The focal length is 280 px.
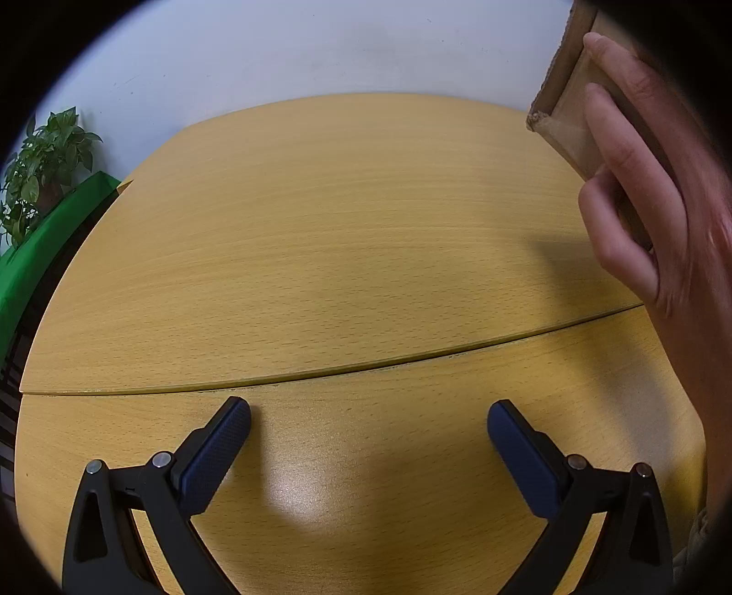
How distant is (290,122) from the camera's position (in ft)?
1.274

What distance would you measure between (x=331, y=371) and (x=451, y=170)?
0.767ft

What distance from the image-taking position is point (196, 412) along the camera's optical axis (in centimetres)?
11.2

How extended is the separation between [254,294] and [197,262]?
0.212 ft

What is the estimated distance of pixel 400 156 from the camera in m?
0.269

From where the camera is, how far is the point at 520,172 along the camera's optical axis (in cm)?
26.3

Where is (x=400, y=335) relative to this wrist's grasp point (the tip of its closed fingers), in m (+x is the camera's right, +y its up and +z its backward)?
(0.017, 0.025, -0.008)

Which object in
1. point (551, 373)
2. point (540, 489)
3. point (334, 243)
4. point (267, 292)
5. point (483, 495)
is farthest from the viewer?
point (334, 243)

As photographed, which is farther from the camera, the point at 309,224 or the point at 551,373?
the point at 309,224

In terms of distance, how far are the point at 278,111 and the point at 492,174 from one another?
19.01 inches

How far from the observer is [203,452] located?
7.0cm

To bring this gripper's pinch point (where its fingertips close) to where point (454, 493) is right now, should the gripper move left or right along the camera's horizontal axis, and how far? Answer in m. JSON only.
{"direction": "right", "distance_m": 0.036}

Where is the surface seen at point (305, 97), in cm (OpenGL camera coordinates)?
(-16.2, 57.8, -57.4)

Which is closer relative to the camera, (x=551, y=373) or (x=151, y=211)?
(x=551, y=373)

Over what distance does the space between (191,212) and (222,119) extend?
513 millimetres

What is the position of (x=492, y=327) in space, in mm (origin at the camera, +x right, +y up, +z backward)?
(67, -7, -140)

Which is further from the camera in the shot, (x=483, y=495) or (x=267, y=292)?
(x=267, y=292)

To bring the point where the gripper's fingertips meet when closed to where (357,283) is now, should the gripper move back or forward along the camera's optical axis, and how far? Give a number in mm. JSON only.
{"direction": "forward", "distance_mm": 28}

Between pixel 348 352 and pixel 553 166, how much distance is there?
392 millimetres

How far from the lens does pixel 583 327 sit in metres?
0.138

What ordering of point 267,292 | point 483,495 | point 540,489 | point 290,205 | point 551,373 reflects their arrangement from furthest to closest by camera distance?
1. point 290,205
2. point 267,292
3. point 551,373
4. point 483,495
5. point 540,489

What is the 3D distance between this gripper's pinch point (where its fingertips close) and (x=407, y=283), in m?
0.064

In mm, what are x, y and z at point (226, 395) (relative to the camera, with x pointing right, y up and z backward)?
(-67, -38, -119)

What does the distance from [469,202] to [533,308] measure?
11.2 centimetres

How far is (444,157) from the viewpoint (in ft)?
0.893

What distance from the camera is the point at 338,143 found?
29.9 cm

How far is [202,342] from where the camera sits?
13.6 cm
